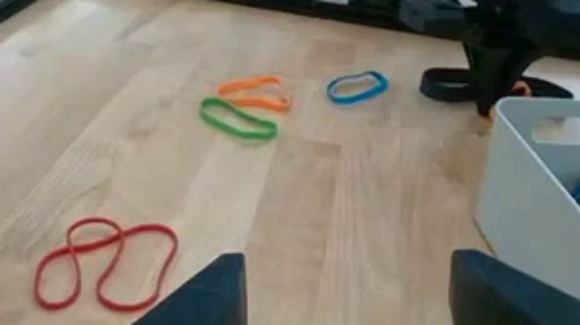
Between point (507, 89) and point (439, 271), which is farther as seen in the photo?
point (507, 89)

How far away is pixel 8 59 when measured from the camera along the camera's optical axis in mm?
537

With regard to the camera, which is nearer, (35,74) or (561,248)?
(561,248)

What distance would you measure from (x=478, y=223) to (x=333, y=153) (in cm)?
12.0

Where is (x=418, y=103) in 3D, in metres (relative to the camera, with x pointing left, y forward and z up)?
(-0.115, 0.559, 0.052)

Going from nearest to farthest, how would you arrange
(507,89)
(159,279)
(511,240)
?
1. (159,279)
2. (511,240)
3. (507,89)

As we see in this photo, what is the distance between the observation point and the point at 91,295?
0.322 metres

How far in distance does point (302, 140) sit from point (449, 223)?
130mm

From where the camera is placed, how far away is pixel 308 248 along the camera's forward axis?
1.229 ft

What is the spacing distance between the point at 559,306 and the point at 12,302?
0.293m

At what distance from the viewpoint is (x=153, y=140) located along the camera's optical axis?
1.495ft

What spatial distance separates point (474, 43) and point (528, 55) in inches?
1.75

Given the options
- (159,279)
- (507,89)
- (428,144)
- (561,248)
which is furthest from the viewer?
(507,89)

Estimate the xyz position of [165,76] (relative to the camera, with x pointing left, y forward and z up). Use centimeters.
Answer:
(10.8, 54.4, 7.5)

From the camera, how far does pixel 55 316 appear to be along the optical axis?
1.008 ft

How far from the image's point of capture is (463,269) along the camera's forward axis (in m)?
0.100

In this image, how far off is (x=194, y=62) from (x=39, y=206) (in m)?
0.237

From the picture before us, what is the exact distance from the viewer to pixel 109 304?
31.8 cm

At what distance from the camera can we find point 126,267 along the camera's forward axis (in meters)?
0.342

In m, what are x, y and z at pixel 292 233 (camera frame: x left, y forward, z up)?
(-0.002, 0.385, -0.043)

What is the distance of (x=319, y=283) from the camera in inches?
13.76

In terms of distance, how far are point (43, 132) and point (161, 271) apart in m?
0.169

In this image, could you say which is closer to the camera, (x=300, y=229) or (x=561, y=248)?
(x=561, y=248)
